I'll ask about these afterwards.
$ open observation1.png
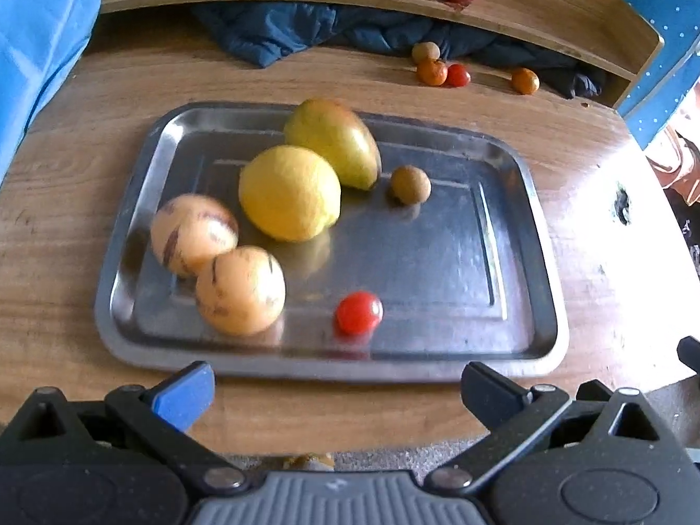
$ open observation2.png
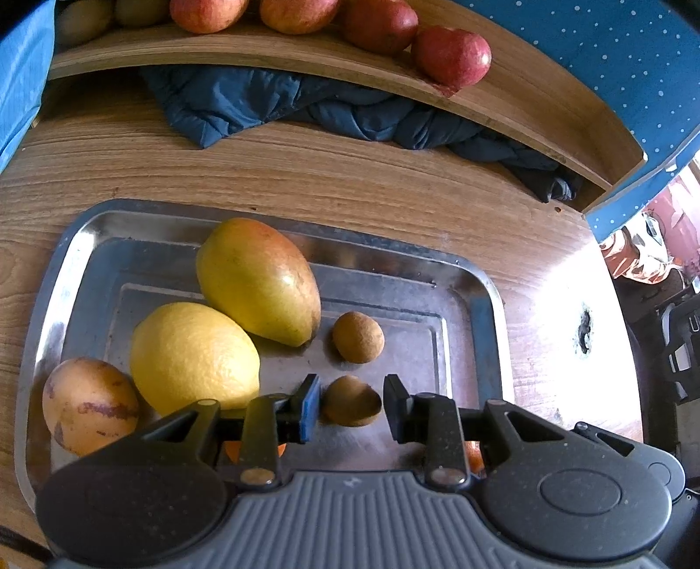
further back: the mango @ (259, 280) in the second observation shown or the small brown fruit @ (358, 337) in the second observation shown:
the small brown fruit
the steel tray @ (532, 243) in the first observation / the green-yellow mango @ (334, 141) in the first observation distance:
16.6 cm
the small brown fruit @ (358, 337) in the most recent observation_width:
2.7 cm
